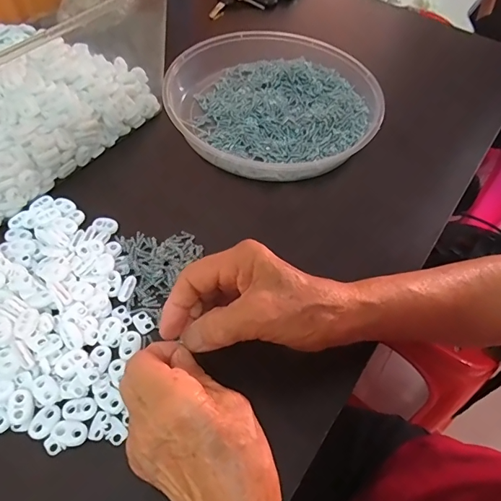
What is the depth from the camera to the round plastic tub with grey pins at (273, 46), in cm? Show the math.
Edges: (162, 102), (385, 102)
True size across the view: about 24.8 cm
Apparent size = 385 - 162 = 223 px
Focal length: about 420 px
Depth = focal length * true size / apparent size = 420 * 24.8 / 223 = 46.7 cm
